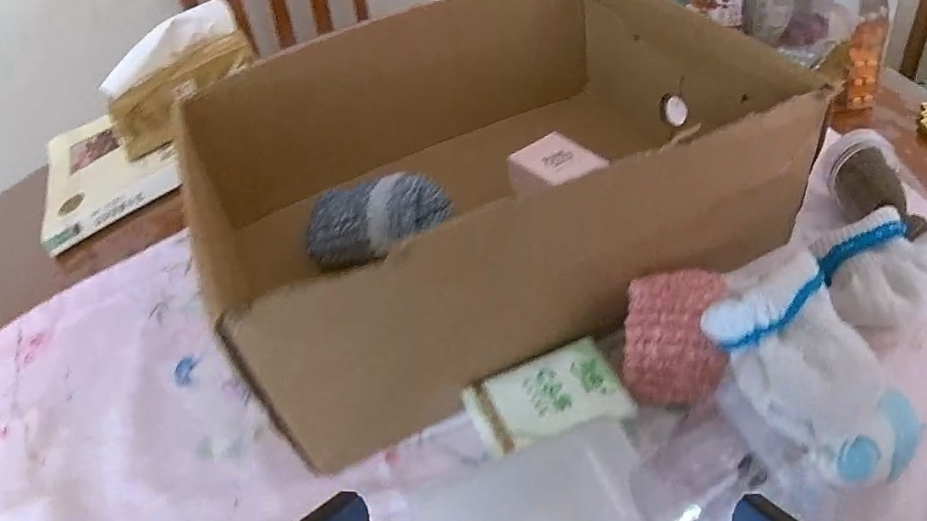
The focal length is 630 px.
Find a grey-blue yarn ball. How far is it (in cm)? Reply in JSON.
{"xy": [376, 216], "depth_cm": 31.7}
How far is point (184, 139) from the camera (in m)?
0.266
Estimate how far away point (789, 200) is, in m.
0.315
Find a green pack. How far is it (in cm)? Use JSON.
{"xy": [558, 393], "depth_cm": 26.5}
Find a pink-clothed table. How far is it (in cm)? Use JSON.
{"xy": [92, 393], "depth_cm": 29.6}
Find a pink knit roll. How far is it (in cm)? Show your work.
Position in the image: (672, 338)
Opposite edges: (672, 407), (675, 271)
Span in pixels = sqrt((675 - 672)**2 + (407 - 271)**2) = 136 px
Real span ~ 6.1 cm
Depth = focal length * real span / span in pixels = 630 * 6.1 / 136 = 28.3 cm
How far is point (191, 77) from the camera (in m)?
0.410
